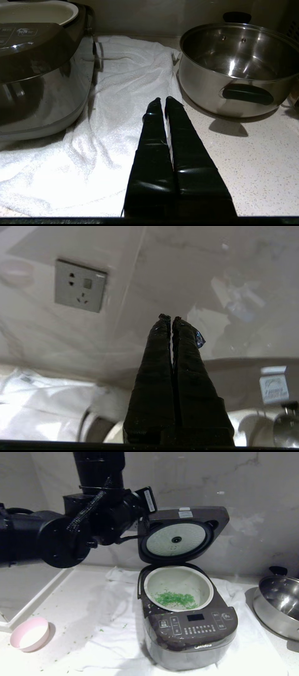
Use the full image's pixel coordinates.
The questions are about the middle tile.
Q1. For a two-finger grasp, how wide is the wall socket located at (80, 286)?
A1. Just about 0.094 meters.

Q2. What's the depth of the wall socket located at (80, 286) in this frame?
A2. Close to 0.393 meters.

